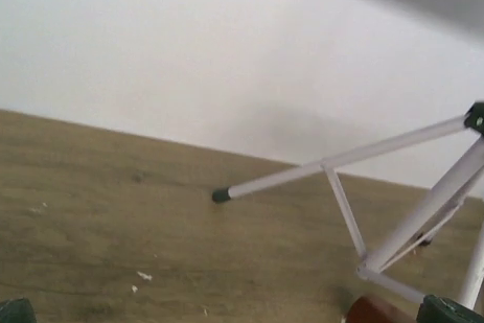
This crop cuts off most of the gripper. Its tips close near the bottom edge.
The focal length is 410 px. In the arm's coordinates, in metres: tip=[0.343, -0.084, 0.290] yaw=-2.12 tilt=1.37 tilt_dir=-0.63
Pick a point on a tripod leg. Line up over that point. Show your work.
Tripod leg: pixel (335, 164)
Spot straight below the gripper: below the picture
Error right in the picture ≈ 0.177 m
Error up in the picture ≈ 0.305 m
Picture right, in the arm's axes = (cos(yaw), sin(yaw)) = (cos(-2.12), sin(-2.12)) = (-0.522, -0.853)
Picture up, in the arm's axes = (-sin(yaw), cos(yaw)) = (0.853, -0.522)
Move = error right × picture right + error up × picture up = 0.177 × (-0.522, -0.853) + 0.305 × (0.853, -0.522) = (0.168, -0.310) m
Goal = tip + move = (0.343, -0.084) + (0.168, -0.310) = (0.511, -0.394) m
Distance to move = √(0.168² + (-0.310)²) = 0.353 m
Already lined up (within 0.02 m)? 0.353 ≥ 0.02, so no
